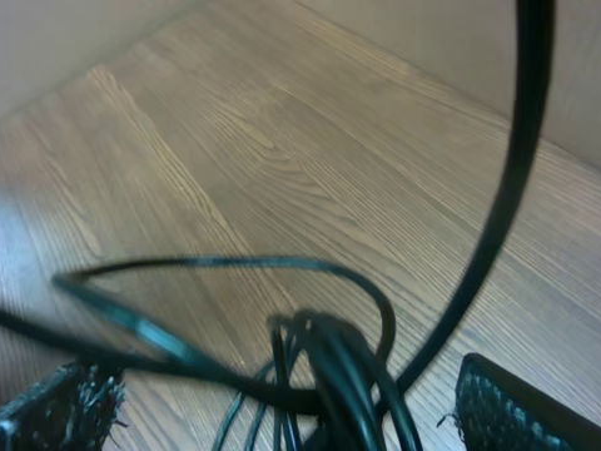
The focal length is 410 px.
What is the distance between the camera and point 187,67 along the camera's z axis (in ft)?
2.481

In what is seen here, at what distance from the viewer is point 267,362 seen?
0.430 m

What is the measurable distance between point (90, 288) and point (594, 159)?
642 mm

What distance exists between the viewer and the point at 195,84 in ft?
2.360

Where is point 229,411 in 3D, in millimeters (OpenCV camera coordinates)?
(-72, 189, 411)

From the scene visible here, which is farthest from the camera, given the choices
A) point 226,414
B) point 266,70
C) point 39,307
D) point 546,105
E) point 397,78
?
point 266,70

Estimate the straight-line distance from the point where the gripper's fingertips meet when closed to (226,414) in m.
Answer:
0.359

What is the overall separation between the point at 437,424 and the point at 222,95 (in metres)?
0.574

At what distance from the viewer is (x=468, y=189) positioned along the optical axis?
50.0cm

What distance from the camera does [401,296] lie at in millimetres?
444

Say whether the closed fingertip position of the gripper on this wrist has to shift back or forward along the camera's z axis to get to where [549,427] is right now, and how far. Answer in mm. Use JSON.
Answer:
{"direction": "back", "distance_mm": 30}

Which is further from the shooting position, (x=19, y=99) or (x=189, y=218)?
(x=19, y=99)

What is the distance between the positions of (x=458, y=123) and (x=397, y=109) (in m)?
0.088

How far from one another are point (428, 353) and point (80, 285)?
0.438 m

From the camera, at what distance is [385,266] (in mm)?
466

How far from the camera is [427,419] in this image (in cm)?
37.6

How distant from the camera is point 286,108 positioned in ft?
2.104

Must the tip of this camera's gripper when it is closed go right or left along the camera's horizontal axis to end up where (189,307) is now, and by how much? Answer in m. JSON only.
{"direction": "left", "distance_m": 0.130}

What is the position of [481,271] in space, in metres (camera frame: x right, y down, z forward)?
(0.196, 0.049, 0.443)

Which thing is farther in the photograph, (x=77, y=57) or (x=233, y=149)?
(x=77, y=57)

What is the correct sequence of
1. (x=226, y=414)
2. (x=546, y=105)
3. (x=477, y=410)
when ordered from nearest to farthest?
(x=477, y=410), (x=226, y=414), (x=546, y=105)

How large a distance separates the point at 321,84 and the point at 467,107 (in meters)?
0.227

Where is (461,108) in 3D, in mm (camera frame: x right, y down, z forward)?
(227, -165, 574)

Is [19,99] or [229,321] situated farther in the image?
[19,99]

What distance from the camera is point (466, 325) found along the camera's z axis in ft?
1.361

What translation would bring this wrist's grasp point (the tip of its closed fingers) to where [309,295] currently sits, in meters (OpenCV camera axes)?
(0.013, 0.045, 0.369)

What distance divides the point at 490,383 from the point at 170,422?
413mm
